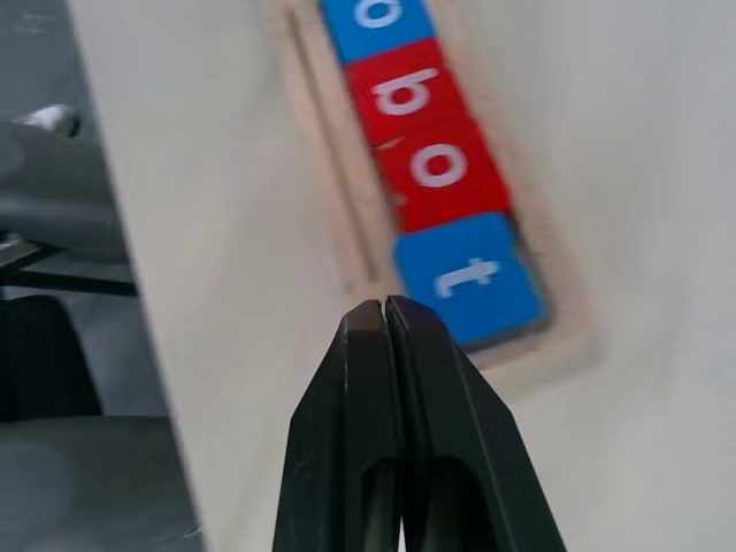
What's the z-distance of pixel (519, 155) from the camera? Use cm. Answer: 13.6
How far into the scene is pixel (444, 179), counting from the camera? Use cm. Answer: 13.0
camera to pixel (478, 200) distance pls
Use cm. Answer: 12.7
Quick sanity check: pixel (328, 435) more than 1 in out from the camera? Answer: Yep.
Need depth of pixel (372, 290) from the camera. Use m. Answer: 0.129
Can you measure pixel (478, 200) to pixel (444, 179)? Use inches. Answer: 0.5
